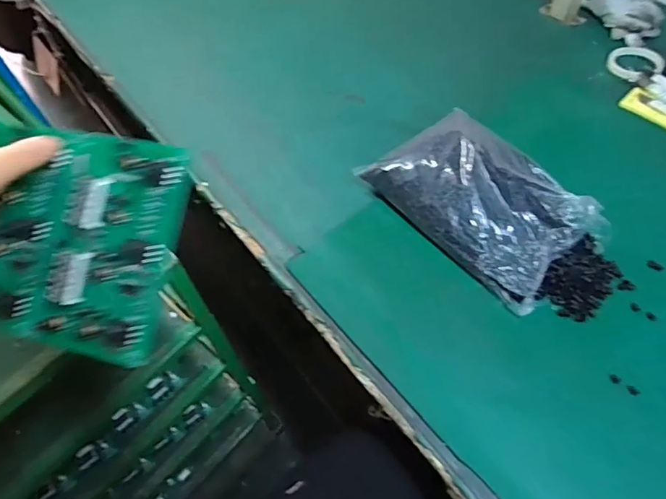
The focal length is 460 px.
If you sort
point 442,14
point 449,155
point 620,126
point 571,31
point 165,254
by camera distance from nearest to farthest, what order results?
point 165,254, point 449,155, point 620,126, point 571,31, point 442,14

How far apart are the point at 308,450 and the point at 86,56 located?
1.00 meters

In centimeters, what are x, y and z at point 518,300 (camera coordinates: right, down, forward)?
(23.4, 6.4, 58.7)

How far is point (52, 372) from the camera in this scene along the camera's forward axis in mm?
464

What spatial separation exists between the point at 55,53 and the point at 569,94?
173.7 cm

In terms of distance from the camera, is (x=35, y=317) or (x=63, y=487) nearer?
(x=35, y=317)

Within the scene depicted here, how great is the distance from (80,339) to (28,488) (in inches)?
12.98

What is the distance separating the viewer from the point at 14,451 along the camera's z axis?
22.42 inches

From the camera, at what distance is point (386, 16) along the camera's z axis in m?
1.10

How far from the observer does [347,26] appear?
1.13 m

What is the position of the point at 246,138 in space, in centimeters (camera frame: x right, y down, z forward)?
(-18.0, -23.3, 96.5)

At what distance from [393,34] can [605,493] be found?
0.99m

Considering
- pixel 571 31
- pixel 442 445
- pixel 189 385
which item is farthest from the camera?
pixel 571 31

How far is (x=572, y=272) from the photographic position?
58.8cm

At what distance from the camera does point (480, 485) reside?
0.48 metres

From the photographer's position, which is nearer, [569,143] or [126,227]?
[126,227]

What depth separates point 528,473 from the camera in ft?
1.62

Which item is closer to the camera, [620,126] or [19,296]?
[19,296]

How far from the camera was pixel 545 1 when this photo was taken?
0.99m

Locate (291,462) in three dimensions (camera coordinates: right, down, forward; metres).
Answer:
(-0.100, 0.506, 1.126)

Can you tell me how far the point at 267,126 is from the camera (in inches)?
38.16

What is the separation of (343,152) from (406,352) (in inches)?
20.07

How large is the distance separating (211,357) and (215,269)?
0.50 meters
